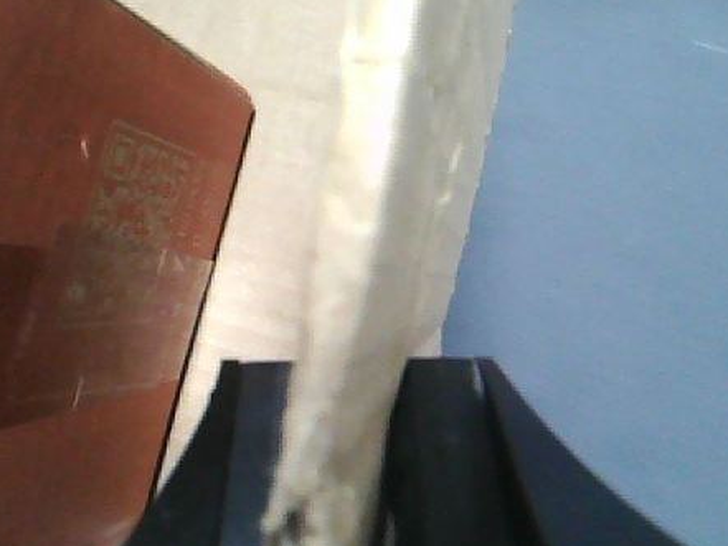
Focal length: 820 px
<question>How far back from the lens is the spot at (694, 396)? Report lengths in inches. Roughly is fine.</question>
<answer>About 21 in.</answer>
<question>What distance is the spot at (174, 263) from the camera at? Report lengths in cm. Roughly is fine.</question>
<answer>About 25 cm.</answer>
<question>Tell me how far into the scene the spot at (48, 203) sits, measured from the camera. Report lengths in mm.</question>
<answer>About 192 mm.</answer>
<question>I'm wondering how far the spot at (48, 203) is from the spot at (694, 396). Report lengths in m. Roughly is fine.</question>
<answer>About 0.45 m.</answer>
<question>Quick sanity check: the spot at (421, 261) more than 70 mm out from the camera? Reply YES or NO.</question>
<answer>YES.</answer>
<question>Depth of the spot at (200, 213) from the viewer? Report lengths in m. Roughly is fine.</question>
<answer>About 0.26 m.</answer>
